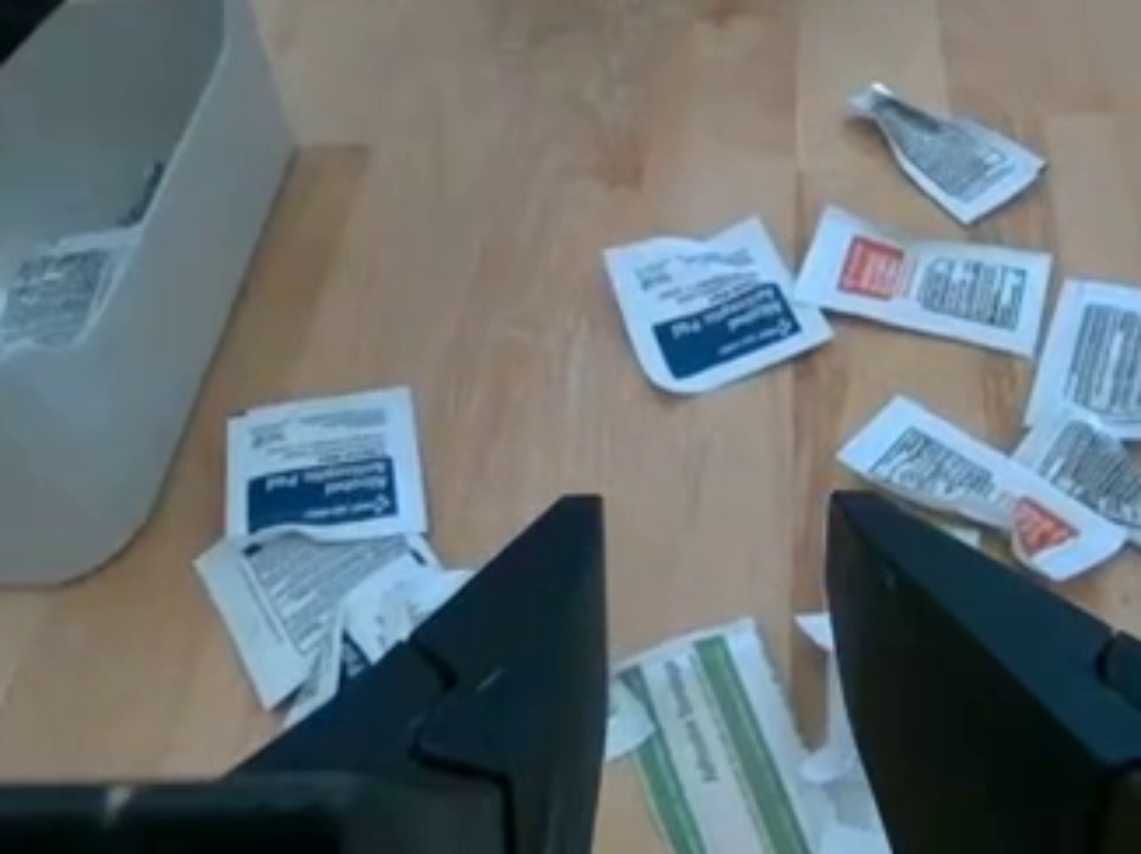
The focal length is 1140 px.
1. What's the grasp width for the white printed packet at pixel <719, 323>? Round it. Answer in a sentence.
It's about 5 cm across.
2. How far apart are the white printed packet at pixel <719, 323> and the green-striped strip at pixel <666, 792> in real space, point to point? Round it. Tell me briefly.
Just about 12 cm.
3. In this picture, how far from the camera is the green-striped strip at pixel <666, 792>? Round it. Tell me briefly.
Close to 23 cm.
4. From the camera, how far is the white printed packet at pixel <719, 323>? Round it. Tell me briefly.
About 31 cm.
